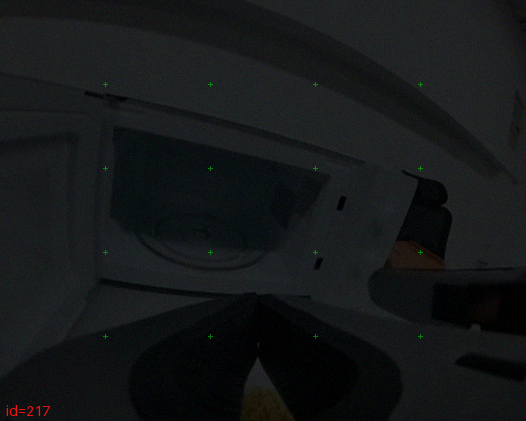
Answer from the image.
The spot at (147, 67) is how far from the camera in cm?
71.1 cm
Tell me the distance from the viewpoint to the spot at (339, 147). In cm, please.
106.7 cm
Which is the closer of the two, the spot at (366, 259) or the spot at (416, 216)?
The spot at (366, 259)
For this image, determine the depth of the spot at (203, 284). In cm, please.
30.7 cm
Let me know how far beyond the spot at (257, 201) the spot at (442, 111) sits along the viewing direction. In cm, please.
48.4 cm
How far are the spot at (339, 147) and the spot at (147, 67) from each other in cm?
94.9 cm
